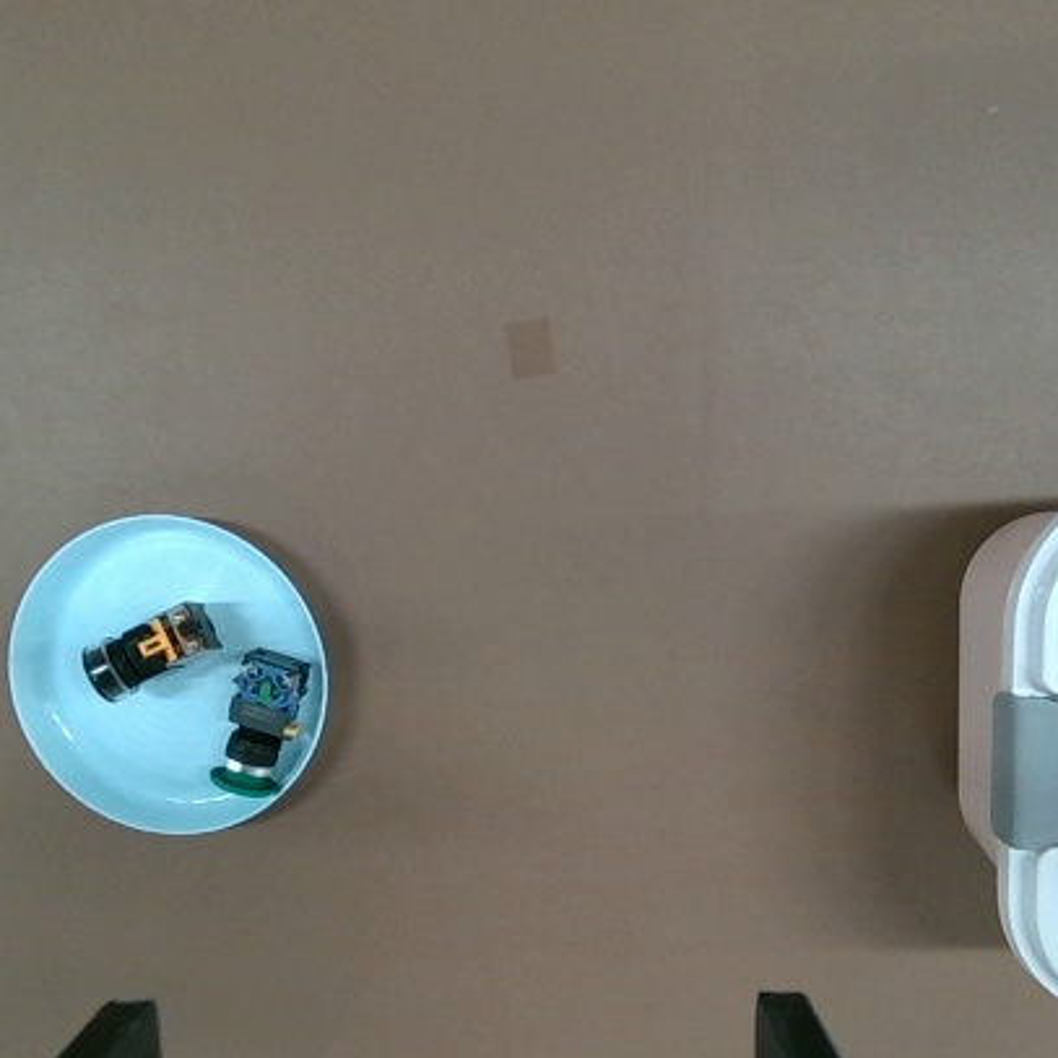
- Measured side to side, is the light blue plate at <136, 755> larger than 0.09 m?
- Yes.
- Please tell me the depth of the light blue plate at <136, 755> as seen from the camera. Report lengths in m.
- 0.595 m.
